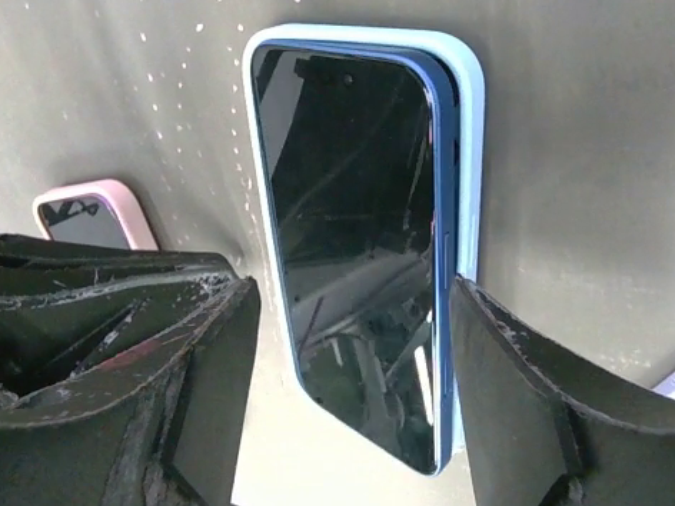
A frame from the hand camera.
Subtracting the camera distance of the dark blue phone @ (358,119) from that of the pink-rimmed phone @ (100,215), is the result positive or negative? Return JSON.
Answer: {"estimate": "positive"}
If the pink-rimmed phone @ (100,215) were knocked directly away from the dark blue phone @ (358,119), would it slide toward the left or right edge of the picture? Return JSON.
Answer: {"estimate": "left"}
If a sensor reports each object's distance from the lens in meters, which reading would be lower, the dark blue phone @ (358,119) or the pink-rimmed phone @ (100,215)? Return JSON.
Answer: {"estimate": "the dark blue phone"}
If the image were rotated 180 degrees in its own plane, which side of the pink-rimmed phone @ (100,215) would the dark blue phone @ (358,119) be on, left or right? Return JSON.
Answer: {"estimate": "left"}
